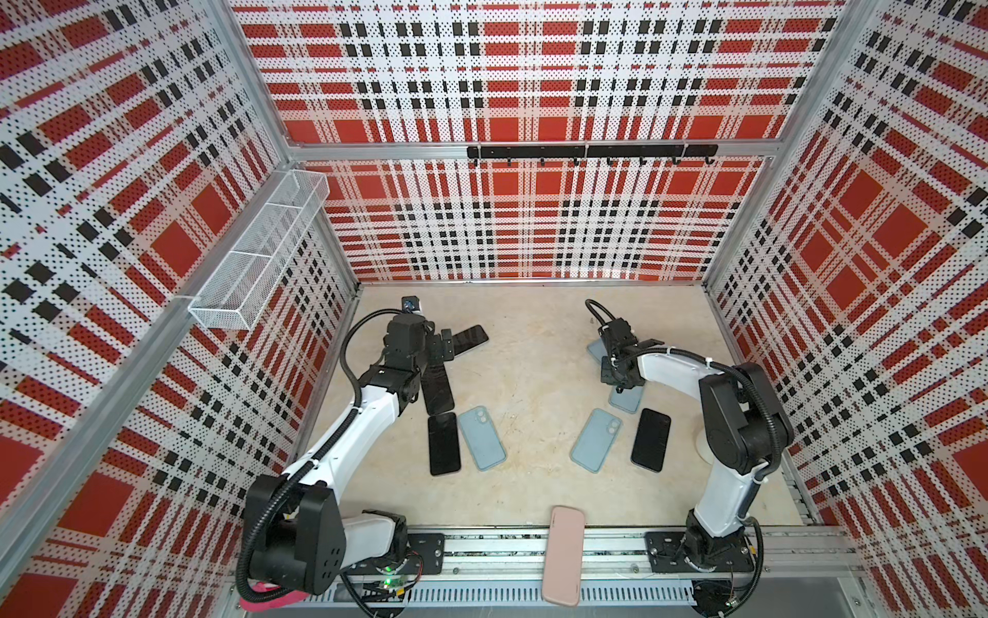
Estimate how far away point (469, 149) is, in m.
0.892
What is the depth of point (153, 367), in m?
0.559
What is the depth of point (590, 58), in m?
0.782
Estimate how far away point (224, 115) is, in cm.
74.0
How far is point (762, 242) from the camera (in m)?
1.022
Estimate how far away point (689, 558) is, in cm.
72.0
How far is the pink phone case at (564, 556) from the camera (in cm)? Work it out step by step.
Opposite edges: (545, 553), (583, 558)
Physical size: about 7.3 cm
Size in pixels = sqrt((583 - 545)^2 + (558 - 553)^2) = 38 px
Focal length: about 380 px
Depth = focal length * physical size / size in pixels = 380 * 7.3 / 38 = 73.0 cm
